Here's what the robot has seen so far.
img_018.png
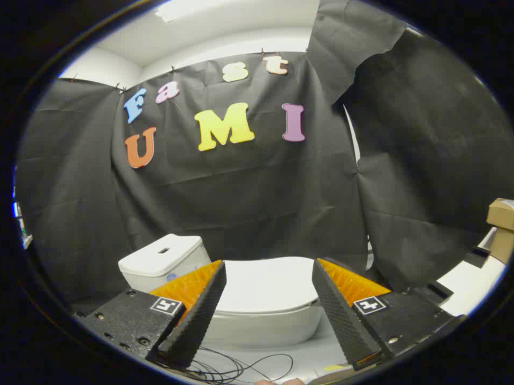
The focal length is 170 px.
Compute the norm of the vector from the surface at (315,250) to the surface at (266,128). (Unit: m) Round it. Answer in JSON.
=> {"result_m": 1.1}
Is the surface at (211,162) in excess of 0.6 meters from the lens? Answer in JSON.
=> {"result": true}
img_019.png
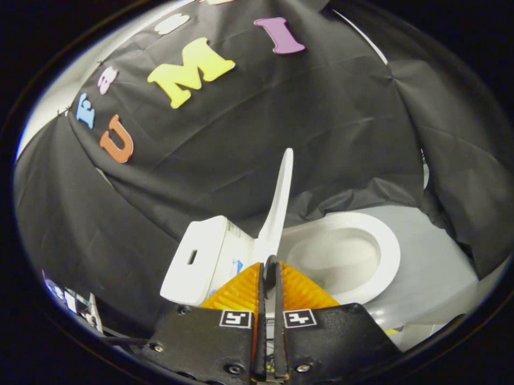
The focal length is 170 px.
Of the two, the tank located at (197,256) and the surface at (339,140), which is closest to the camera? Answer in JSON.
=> {"result": "tank located at (197,256)"}
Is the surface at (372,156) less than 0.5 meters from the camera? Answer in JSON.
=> {"result": false}
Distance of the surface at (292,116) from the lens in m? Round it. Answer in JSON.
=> {"result_m": 0.8}
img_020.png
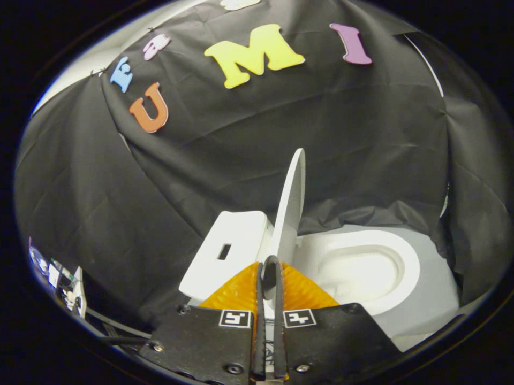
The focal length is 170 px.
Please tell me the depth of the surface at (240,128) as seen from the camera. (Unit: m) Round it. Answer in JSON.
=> {"result_m": 0.9}
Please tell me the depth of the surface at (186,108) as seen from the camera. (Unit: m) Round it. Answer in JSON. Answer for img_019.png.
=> {"result_m": 0.8}
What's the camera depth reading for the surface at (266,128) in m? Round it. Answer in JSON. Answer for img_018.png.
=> {"result_m": 1.1}
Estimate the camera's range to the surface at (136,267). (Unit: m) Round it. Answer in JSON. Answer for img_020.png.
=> {"result_m": 0.9}
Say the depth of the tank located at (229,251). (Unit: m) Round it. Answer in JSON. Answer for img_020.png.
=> {"result_m": 0.5}
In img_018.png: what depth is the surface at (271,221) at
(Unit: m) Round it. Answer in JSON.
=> {"result_m": 1.2}
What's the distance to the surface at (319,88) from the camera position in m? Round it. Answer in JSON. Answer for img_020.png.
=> {"result_m": 0.6}
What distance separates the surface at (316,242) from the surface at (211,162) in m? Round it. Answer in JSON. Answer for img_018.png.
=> {"result_m": 1.0}
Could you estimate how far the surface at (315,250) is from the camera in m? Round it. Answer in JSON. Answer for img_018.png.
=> {"result_m": 1.2}
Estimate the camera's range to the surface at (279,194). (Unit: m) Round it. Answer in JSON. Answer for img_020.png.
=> {"result_m": 1.2}
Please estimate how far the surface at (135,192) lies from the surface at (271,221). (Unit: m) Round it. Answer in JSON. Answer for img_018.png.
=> {"result_m": 1.3}
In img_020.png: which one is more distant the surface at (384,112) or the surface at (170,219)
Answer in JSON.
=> {"result": "surface at (170,219)"}
